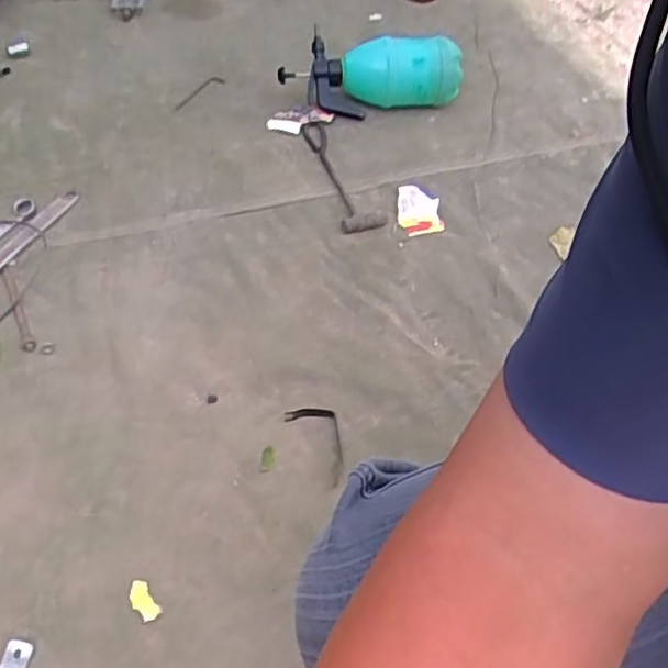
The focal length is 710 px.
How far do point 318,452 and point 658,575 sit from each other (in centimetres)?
64.1

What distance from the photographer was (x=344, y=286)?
3.368ft

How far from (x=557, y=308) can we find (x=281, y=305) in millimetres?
765

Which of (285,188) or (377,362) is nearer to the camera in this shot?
(377,362)

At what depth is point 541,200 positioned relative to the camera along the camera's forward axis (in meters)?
1.141

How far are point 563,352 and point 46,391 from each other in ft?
2.622

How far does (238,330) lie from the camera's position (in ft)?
3.177

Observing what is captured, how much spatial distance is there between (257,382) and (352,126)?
49.2cm

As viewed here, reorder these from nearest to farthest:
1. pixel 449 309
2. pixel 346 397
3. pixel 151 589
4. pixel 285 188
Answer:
pixel 151 589 < pixel 346 397 < pixel 449 309 < pixel 285 188

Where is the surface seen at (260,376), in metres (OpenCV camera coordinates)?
(-0.096, 0.056, 0.932)

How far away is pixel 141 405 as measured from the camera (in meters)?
0.885

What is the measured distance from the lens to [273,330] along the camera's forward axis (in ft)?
3.193

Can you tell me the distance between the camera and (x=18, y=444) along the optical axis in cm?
85.4

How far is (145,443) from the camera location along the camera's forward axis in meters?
0.850

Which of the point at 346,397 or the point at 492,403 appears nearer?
the point at 492,403

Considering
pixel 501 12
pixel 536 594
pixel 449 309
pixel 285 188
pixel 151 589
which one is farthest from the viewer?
pixel 501 12

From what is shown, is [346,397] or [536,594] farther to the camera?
[346,397]

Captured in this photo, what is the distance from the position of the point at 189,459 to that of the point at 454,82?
2.526ft

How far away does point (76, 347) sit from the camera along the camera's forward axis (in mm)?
945

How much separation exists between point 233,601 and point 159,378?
12.12 inches

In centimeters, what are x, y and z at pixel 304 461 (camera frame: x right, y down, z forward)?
(-3.6, 15.6, 86.2)

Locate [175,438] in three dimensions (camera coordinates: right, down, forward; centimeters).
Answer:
(-19.4, 12.8, 86.1)

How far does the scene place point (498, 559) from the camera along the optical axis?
0.787 ft
